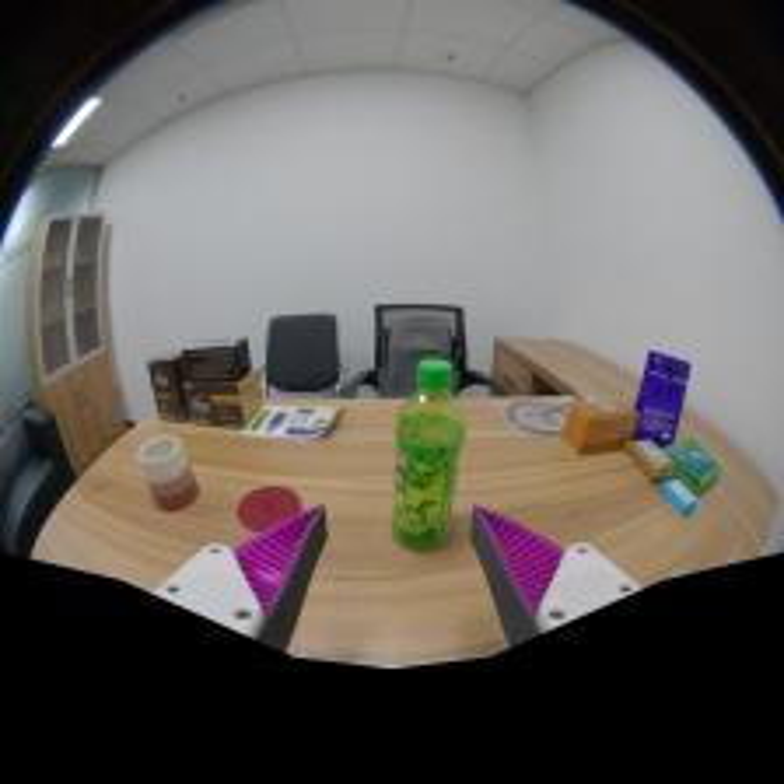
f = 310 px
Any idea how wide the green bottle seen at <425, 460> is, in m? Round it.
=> 0.05 meters
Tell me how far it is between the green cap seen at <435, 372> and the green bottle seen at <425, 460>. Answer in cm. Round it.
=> 7 centimeters
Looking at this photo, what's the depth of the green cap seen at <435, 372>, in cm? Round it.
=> 24 centimeters
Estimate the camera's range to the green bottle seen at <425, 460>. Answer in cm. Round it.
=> 25 centimeters
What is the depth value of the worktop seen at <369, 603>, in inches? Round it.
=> 9 inches
